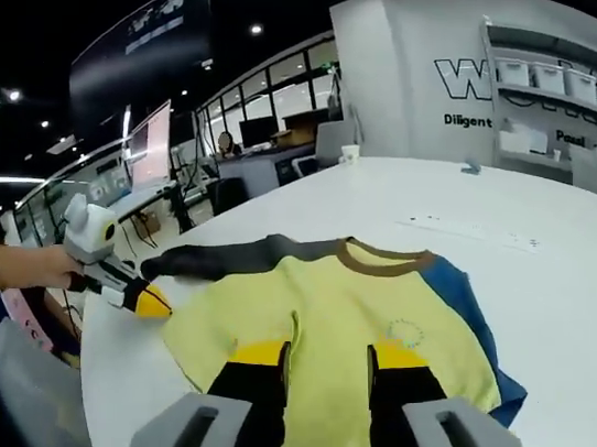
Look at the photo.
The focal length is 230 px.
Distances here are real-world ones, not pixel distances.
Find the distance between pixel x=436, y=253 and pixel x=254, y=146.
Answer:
The straight-line distance between pixel x=436, y=253 and pixel x=254, y=146 is 9.0 ft.
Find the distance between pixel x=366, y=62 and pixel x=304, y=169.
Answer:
The straight-line distance between pixel x=366, y=62 and pixel x=304, y=169 is 4.6 ft.
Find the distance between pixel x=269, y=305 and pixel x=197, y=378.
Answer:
The straight-line distance between pixel x=269, y=305 and pixel x=197, y=378 is 0.4 ft.
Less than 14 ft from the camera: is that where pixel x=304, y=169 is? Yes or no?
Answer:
Yes.
